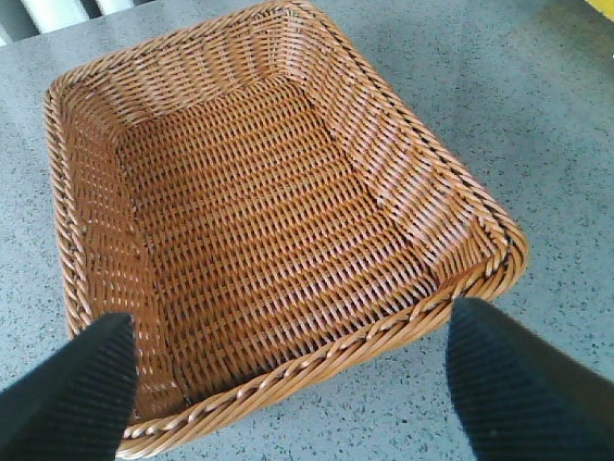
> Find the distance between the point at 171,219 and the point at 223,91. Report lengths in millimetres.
As the crow flies, the point at 171,219 to the point at 223,91 is 144 mm.
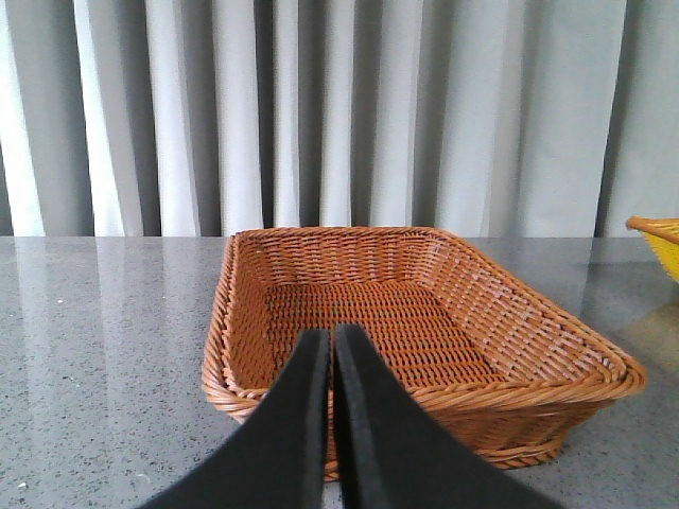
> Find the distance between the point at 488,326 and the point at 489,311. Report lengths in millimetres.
As the crow flies, the point at 488,326 to the point at 489,311 is 14 mm.
